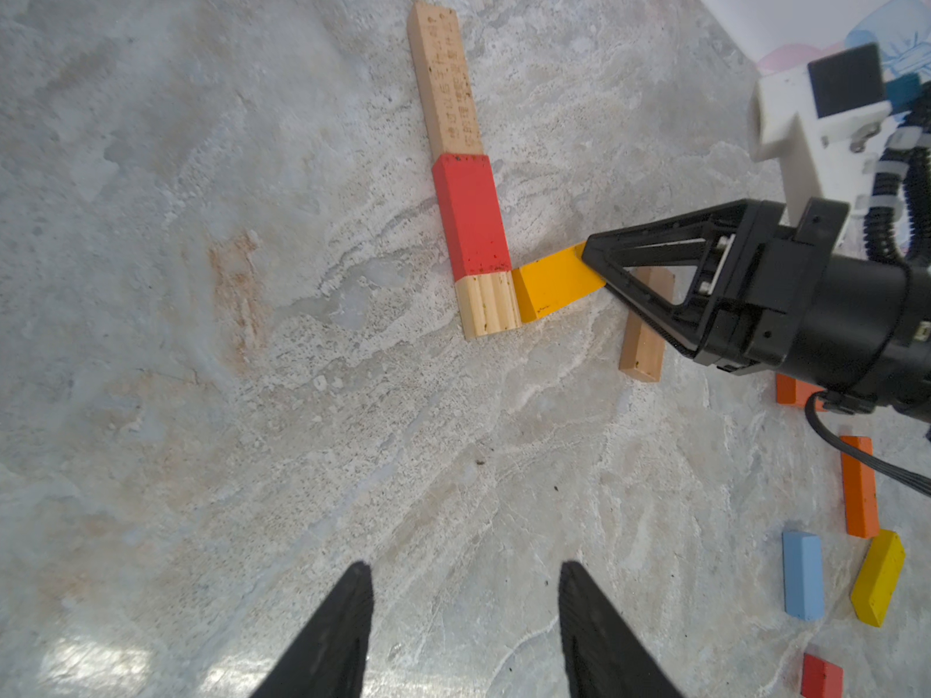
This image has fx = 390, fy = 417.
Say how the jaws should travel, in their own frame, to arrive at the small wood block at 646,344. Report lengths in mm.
It's 119 mm right, 23 mm down and 172 mm forward in the gripper's frame.

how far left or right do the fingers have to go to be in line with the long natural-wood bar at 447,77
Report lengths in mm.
It's 11 mm left.

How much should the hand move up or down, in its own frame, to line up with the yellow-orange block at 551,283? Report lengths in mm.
Move the gripper 21 mm up.

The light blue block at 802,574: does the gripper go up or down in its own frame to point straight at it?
Go down.

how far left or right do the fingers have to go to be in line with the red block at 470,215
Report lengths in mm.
It's 1 mm right.

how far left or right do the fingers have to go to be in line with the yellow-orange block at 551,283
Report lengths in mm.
It's 48 mm right.

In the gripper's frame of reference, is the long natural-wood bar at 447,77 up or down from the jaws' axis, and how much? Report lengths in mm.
Move the gripper 117 mm up.

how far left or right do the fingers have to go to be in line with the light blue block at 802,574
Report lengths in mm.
It's 273 mm right.

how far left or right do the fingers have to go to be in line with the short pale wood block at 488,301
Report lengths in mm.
It's 11 mm right.

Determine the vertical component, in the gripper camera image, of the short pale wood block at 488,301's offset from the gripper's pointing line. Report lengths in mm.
19 mm up.

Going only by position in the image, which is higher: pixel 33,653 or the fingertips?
In the image, the fingertips appear higher than pixel 33,653.

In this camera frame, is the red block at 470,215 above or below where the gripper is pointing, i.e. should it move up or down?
Direction: up.

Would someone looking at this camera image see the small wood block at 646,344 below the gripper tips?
No.

